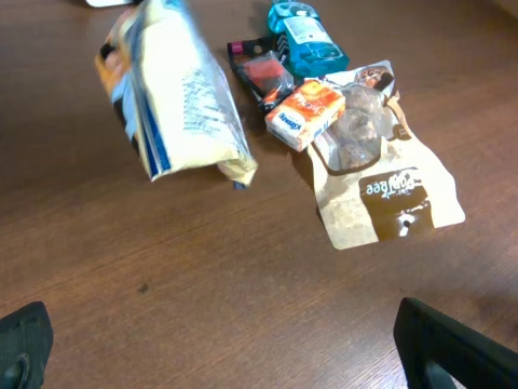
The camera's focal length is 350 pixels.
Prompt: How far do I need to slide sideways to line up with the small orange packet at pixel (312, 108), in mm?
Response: Right by 94 millimeters

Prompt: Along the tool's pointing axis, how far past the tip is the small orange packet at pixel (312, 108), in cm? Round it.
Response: ~31 centimeters

